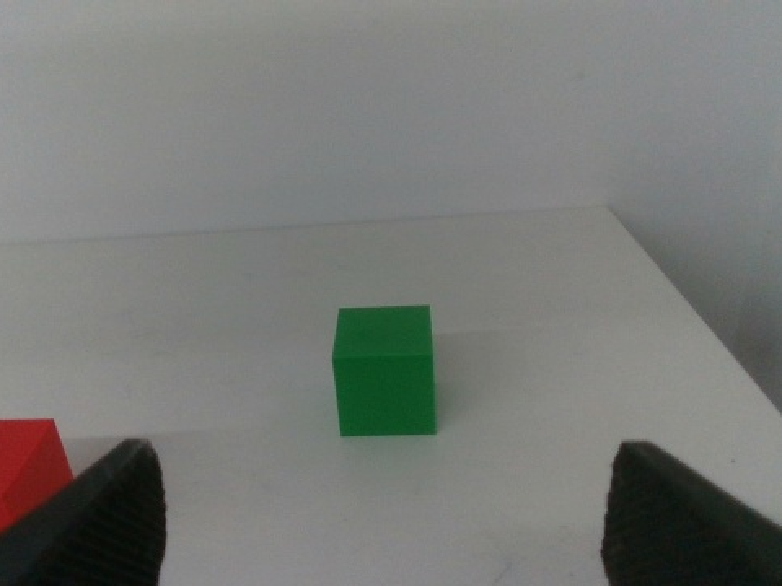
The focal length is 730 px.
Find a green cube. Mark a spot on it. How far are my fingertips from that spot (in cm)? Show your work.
Where the fingertips would meet: at (383, 495), depth ~ 11.9 cm
Green cube: at (383, 336), depth ~ 37.5 cm
Ahead = object depth - fingertip depth = 37.5 - 11.9 = 25.6 cm
Right of the fingertips ~ 1.6 cm
Down from the fingertips ~ -1.2 cm
Straight-line distance = sqrt(ahead**2 + right**2 + down**2) = sqrt(25.6**2 + 1.6**2 + (-1.2)**2) = 25.7 cm
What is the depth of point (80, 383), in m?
0.454
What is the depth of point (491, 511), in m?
0.332
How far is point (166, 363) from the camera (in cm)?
46.7
